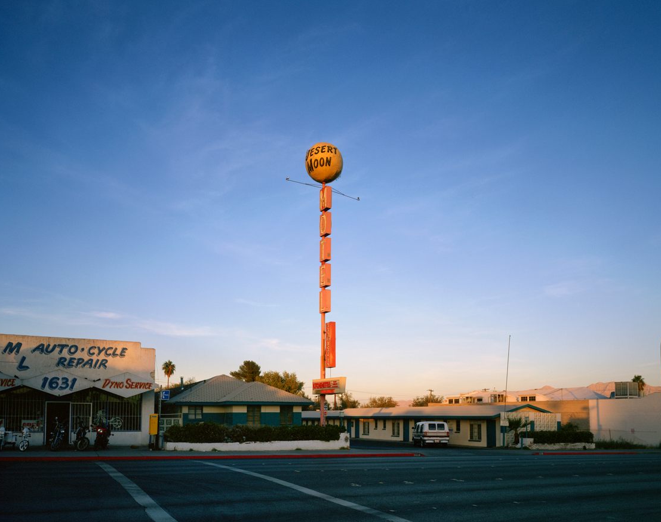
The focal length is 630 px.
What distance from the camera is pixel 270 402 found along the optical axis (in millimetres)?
42762

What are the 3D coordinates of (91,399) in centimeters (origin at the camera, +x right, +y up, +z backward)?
(-1210, -704, -3171)

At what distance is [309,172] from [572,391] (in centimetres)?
4948

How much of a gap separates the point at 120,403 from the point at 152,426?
3641 millimetres

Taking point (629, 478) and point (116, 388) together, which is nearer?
point (629, 478)

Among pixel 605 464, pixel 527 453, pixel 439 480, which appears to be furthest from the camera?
pixel 527 453

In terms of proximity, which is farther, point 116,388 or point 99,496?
point 116,388

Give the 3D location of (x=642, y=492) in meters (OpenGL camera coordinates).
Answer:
(7.78, -5.77, -15.50)

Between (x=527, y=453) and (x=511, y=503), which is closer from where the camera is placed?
(x=511, y=503)

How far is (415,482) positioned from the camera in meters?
16.5

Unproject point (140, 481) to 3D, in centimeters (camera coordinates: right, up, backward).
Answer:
(-478, -554, -1573)

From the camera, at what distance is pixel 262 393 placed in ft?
144

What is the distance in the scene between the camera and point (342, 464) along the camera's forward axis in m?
23.4

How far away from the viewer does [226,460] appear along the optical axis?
80.9 ft

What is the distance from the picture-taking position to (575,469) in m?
22.9

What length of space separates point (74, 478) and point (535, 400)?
195 ft

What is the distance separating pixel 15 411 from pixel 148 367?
6525 millimetres

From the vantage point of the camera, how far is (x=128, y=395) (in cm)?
3111

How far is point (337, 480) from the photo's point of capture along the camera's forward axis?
16638 millimetres

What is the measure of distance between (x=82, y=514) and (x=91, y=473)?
24.4 ft

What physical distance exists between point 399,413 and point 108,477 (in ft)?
143

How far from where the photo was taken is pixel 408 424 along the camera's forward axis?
185ft

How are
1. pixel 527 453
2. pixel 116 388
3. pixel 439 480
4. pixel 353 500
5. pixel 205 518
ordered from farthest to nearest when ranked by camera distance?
1. pixel 527 453
2. pixel 116 388
3. pixel 439 480
4. pixel 353 500
5. pixel 205 518
